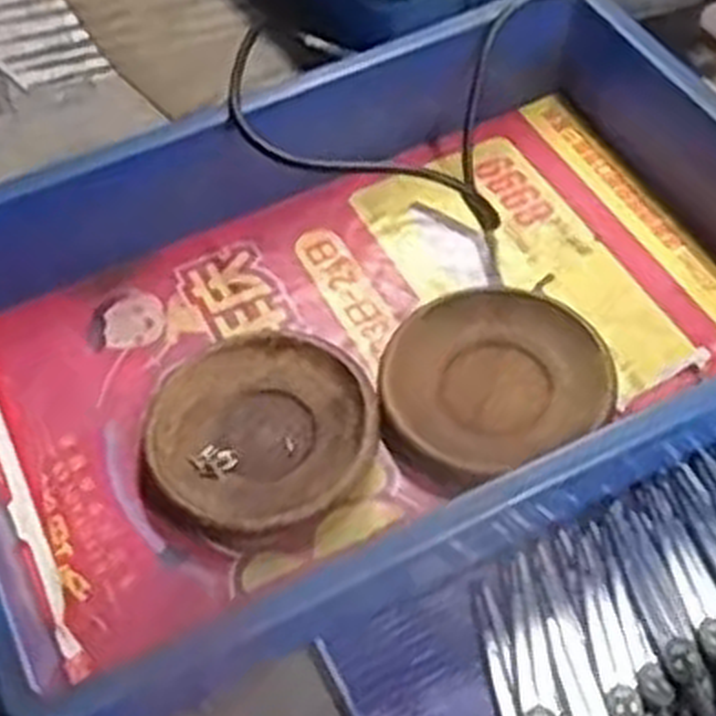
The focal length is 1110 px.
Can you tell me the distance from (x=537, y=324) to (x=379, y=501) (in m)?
0.13

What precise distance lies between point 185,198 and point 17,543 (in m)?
0.21

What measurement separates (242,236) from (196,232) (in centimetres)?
2.7

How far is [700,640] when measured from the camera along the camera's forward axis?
0.46m

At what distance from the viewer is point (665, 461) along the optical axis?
533 millimetres

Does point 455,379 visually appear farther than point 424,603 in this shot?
Yes

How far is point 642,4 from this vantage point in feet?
2.18

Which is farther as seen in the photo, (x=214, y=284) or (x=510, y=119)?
(x=510, y=119)

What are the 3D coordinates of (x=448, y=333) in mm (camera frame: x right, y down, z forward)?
(47, -13, 578)

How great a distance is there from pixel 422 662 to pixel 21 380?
10.16 inches

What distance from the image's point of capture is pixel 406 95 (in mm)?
648

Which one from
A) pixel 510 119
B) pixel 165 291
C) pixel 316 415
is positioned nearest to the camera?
pixel 316 415

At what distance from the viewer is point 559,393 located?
56.3cm

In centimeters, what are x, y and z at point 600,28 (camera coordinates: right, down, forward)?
(14.0, -19.0, 64.5)

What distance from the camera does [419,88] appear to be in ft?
2.13

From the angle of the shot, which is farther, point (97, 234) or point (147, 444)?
point (97, 234)

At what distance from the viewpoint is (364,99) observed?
63.7 centimetres

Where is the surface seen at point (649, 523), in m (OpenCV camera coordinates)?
(0.135, 0.077, 0.514)

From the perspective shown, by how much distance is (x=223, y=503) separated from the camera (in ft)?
1.70

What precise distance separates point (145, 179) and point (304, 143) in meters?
0.10

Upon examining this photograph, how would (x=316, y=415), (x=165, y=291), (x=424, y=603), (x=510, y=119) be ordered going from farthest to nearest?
(x=510, y=119) > (x=165, y=291) > (x=316, y=415) > (x=424, y=603)

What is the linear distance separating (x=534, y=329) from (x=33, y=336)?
269mm

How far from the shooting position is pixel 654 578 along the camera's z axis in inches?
19.58
